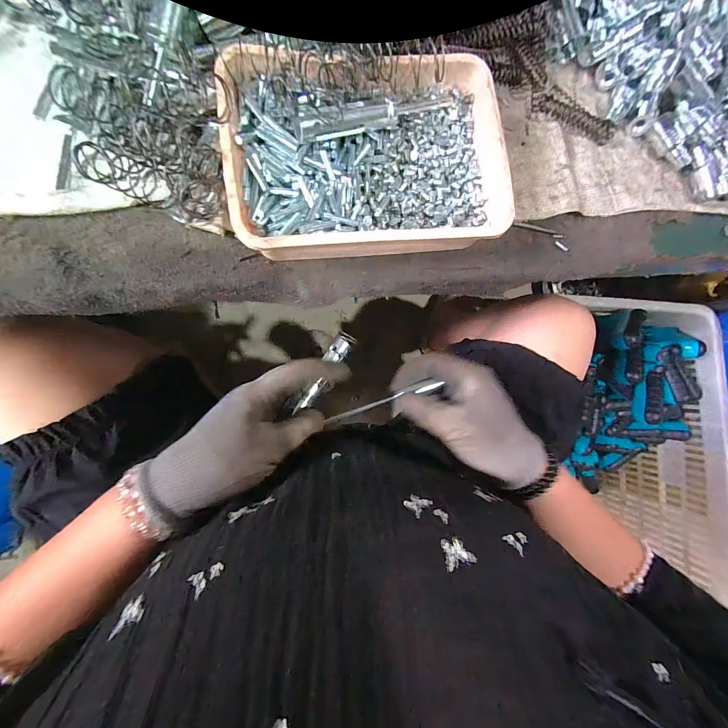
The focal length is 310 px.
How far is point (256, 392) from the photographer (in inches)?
9.24

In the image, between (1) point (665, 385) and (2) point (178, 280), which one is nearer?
(2) point (178, 280)

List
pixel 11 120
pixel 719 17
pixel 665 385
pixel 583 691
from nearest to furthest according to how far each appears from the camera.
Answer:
pixel 583 691
pixel 11 120
pixel 719 17
pixel 665 385

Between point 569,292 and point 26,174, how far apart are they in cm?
112.1

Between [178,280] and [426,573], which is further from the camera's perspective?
[178,280]

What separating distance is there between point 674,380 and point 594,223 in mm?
484

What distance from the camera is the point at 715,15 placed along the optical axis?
11.45 inches

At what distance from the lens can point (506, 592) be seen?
15.9 cm

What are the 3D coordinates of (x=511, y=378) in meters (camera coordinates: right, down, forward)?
(0.180, 0.018, 0.381)

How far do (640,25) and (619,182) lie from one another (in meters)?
0.120

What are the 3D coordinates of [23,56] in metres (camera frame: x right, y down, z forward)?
(-0.246, -0.222, 0.226)

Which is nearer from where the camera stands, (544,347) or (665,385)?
(544,347)

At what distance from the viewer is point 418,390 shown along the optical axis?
0.276m

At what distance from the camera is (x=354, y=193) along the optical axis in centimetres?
23.2

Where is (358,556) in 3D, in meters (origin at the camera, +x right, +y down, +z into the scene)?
(-0.003, 0.105, 0.171)

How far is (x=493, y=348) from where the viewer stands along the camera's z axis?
0.393 meters

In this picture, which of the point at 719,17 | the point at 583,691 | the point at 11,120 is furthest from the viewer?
the point at 719,17

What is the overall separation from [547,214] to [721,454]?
0.714 m

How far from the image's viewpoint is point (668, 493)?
0.709 m

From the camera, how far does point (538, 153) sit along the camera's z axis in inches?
11.26

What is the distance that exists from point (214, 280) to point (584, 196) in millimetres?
334

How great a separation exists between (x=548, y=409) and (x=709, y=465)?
58.0 cm

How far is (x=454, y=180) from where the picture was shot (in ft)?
0.828
